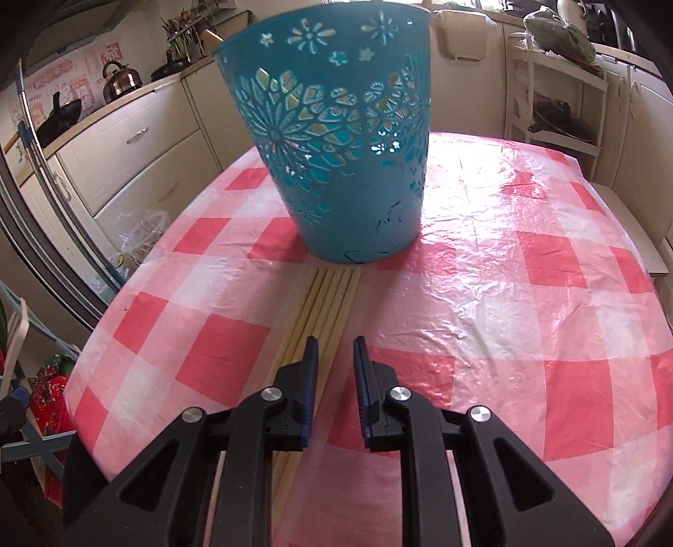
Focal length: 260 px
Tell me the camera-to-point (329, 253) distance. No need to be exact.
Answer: 181 millimetres from the camera.
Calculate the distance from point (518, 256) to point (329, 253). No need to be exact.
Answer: Best guess: 141 millimetres.
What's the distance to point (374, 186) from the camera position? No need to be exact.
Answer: The camera is 133 millimetres from point (374, 186).
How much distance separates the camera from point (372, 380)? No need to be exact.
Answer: Close to 89 millimetres.
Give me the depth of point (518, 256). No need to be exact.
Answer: Roughly 156 millimetres from the viewpoint.
